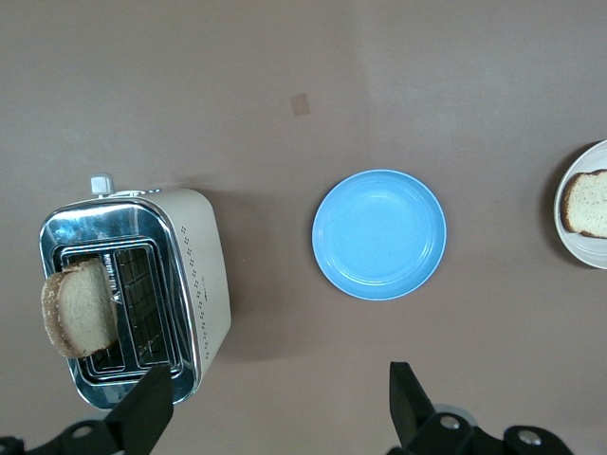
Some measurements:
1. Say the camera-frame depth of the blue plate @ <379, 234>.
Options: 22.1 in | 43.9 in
22.1 in
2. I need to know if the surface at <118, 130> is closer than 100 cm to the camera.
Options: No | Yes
Yes
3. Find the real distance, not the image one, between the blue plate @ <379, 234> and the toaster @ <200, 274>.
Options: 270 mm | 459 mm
270 mm
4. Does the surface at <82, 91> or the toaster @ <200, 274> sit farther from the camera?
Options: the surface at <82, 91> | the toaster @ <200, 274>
the surface at <82, 91>
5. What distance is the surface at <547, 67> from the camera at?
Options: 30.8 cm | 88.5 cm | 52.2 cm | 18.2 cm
52.2 cm
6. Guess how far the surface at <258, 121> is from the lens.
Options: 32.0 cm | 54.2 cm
54.2 cm
